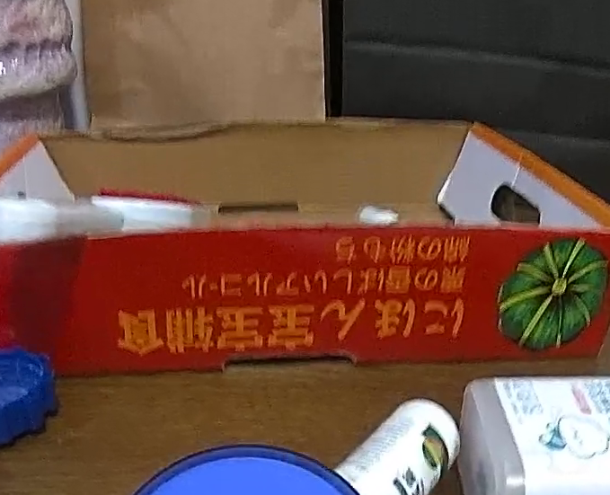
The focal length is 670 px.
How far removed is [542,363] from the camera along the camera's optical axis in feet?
1.014

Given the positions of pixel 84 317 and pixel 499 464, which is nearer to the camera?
pixel 499 464

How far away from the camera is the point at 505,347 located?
30.8cm

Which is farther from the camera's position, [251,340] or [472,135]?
[472,135]

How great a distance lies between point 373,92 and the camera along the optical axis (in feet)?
1.689

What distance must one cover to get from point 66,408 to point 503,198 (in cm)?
29.8

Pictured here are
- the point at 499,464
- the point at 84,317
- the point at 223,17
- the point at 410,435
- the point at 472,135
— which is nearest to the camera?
the point at 499,464

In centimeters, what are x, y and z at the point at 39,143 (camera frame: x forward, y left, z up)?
(45.4, 18.7, 8.1)

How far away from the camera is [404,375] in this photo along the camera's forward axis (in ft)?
0.966

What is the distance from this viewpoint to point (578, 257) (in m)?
0.292

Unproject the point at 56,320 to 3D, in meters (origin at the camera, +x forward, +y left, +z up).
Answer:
(0.271, 0.106, -0.029)

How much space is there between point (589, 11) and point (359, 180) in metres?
0.245

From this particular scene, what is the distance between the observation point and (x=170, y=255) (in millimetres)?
267

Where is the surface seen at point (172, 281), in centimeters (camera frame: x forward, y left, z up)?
(27.2, 5.4, -1.3)

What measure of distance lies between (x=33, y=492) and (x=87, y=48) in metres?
0.437

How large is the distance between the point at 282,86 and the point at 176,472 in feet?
1.436

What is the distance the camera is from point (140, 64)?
54.1 cm

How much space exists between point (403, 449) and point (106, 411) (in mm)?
129

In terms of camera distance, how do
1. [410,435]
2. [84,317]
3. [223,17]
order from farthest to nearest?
[223,17] → [84,317] → [410,435]

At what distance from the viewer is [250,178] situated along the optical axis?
0.493 m

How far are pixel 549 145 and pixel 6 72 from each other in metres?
0.435

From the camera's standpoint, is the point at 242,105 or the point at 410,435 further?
the point at 242,105

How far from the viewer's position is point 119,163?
0.475m
